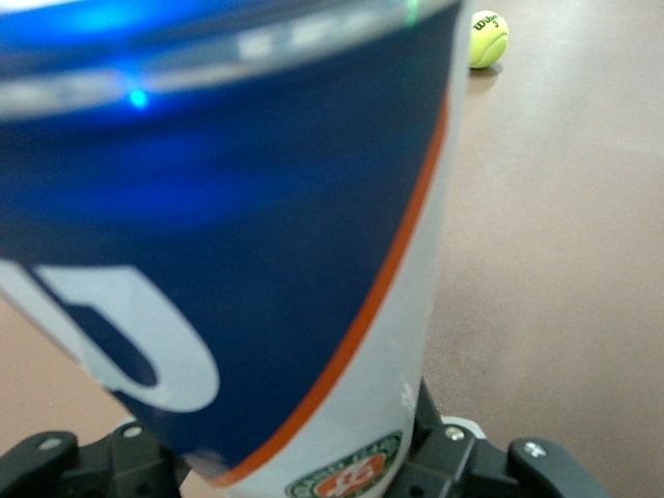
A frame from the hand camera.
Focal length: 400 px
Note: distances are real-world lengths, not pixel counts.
How much is the distance from point (618, 476) to point (505, 306)? Round it. Say it as you would aloud. ten centimetres
Pick the farther one: point (618, 476) or point (505, 306). point (505, 306)
Which one is more distant from the lens: point (173, 449) or point (601, 97)? point (601, 97)
